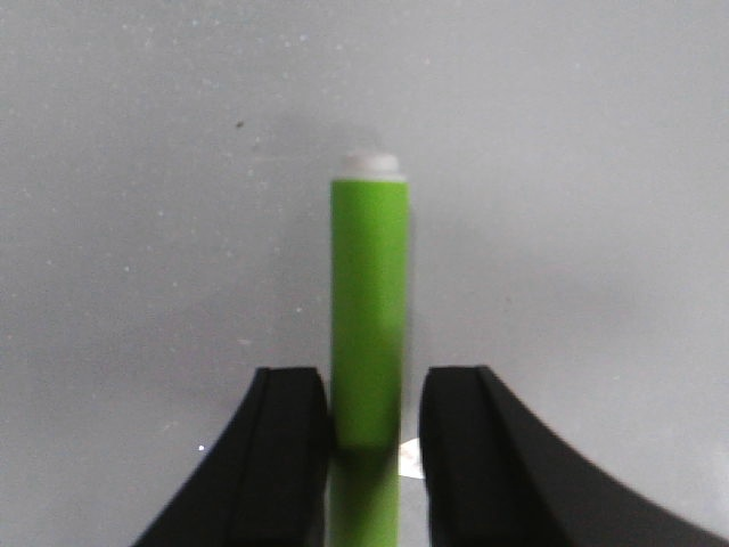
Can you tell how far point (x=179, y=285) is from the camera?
121 mm
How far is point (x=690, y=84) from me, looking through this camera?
121 mm
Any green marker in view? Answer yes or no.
Yes
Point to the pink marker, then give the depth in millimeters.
Not found
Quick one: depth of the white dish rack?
Not in view
